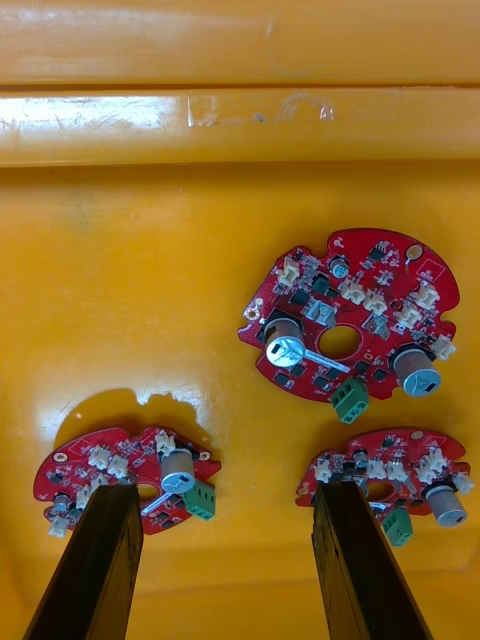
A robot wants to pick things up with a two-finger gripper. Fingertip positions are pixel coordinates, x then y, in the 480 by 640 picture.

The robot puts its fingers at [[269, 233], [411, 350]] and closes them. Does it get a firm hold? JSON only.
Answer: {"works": false, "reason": "finger_hits_object"}

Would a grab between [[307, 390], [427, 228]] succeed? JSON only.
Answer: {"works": true}

